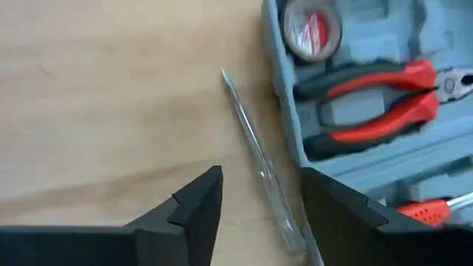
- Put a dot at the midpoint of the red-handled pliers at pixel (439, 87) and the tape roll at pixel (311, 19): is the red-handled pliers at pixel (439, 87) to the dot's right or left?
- right
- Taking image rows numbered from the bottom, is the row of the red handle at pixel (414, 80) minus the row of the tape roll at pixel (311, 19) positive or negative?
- negative
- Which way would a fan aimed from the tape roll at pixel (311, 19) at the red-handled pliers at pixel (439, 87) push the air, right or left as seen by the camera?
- right
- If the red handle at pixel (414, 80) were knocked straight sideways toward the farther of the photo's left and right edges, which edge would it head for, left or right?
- left
